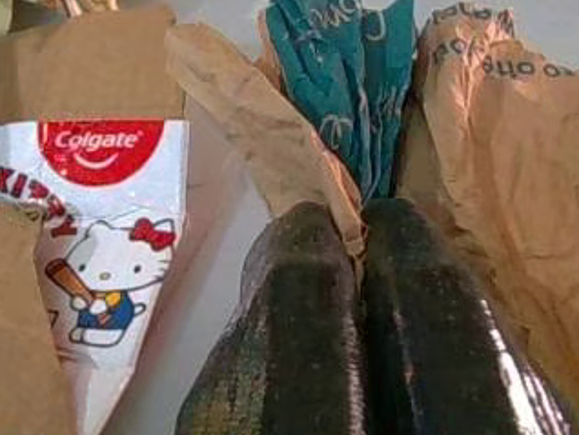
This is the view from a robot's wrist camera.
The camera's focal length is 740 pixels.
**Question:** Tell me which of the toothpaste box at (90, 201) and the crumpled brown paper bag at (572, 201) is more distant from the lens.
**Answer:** the toothpaste box

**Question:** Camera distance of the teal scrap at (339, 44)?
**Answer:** 0.116 metres

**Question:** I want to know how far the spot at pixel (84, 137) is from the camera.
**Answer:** 0.176 metres

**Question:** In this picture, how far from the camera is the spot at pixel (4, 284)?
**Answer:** 0.150 metres

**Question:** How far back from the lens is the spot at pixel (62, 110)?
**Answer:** 0.184 metres

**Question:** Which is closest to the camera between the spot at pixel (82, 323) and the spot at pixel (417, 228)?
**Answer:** the spot at pixel (417, 228)

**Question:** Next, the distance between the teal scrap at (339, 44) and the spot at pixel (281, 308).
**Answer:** 0.060 metres

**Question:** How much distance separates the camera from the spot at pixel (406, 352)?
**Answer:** 0.066 metres

